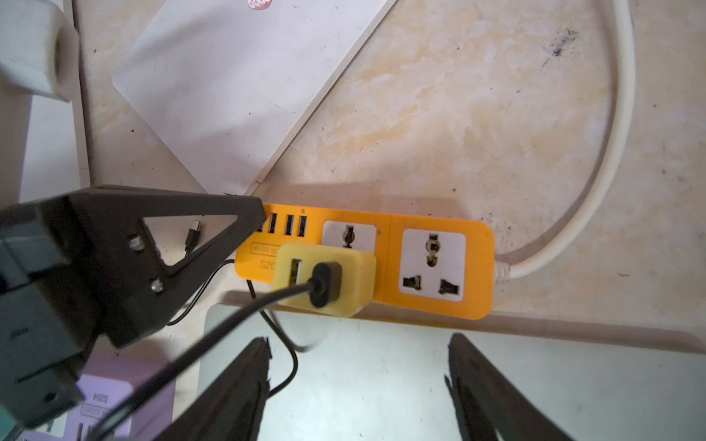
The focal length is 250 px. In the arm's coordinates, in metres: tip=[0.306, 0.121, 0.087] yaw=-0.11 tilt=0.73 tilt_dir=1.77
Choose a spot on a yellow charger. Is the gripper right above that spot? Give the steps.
Yellow charger: at (357, 280)
Where the gripper would land: (383, 327)
Error right in the picture ≈ 0.001 m
Error up in the picture ≈ 0.027 m
Picture right, in the arm's axes = (cos(yaw), sin(yaw)) = (cos(-0.11), sin(-0.11)) = (0.994, -0.110)
Picture up, in the arm's axes = (-sin(yaw), cos(yaw)) = (0.110, 0.994)
Move = error right × picture right + error up × picture up = 0.001 × (0.994, -0.110) + 0.027 × (0.110, 0.994) = (0.004, 0.027) m
Target = tip + move = (0.306, 0.121) + (0.004, 0.027) = (0.310, 0.148) m
Distance to move = √(0.004² + 0.027²) = 0.027 m
Lined up (within 0.02 m)? 0.027 ≥ 0.02, so no
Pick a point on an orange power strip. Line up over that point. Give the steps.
Orange power strip: at (385, 263)
Where the gripper would land: (383, 327)
Error right in the picture ≈ 0.005 m
Error up in the picture ≈ 0.036 m
Picture right, in the arm's axes = (cos(yaw), sin(yaw)) = (cos(-0.11), sin(-0.11)) = (0.994, -0.110)
Picture up, in the arm's axes = (-sin(yaw), cos(yaw)) = (0.110, 0.994)
Move = error right × picture right + error up × picture up = 0.005 × (0.994, -0.110) + 0.036 × (0.110, 0.994) = (0.009, 0.035) m
Target = tip + move = (0.306, 0.121) + (0.009, 0.035) = (0.315, 0.156) m
Distance to move = √(0.009² + 0.035²) = 0.036 m
Lined up before moving (within 0.02 m)? 0.036 ≥ 0.02, so no
